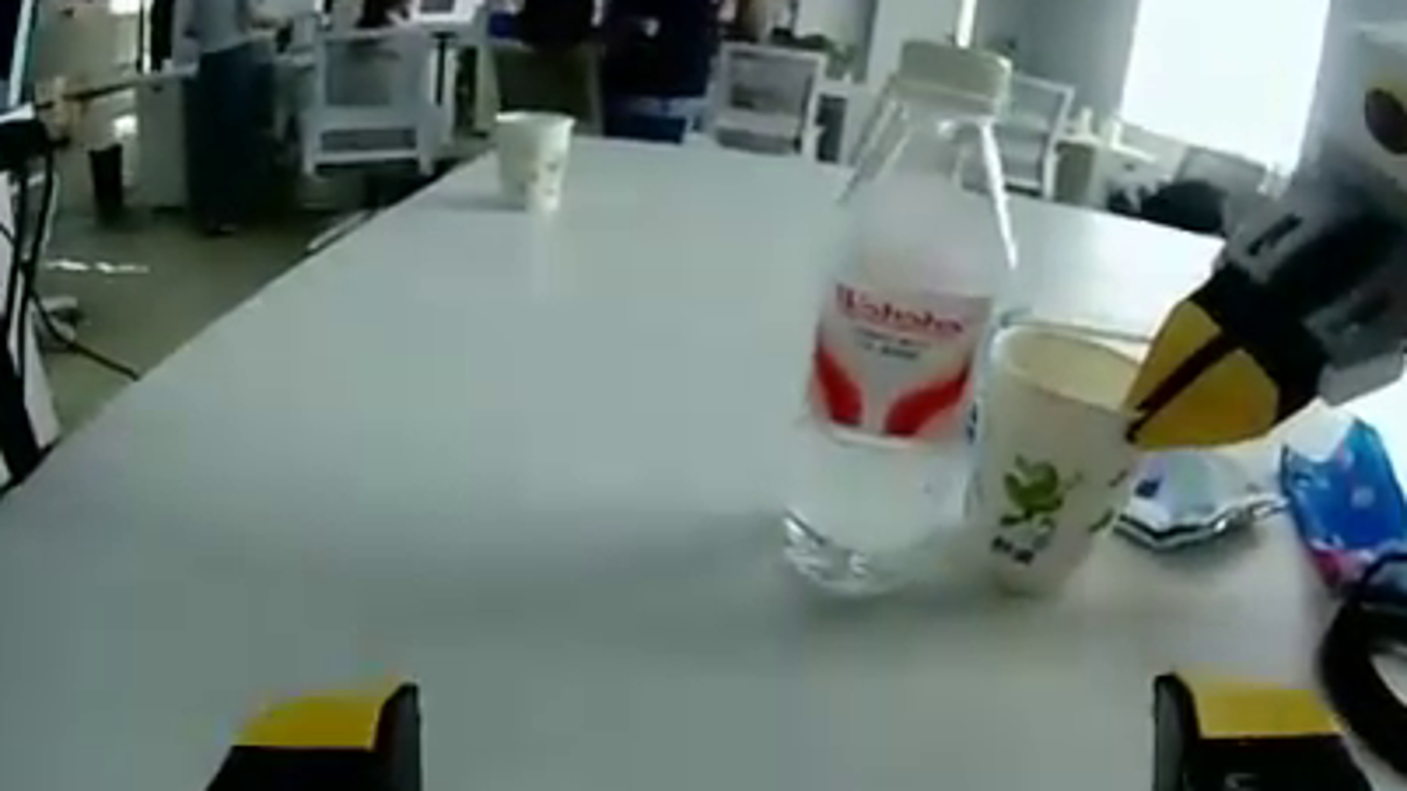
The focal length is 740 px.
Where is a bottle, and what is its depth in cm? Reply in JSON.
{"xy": [922, 264], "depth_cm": 19.5}
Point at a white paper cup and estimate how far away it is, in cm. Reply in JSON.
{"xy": [1055, 456], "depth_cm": 22.4}
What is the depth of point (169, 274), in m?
2.159
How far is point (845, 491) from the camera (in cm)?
22.9
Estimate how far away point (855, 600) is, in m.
0.243
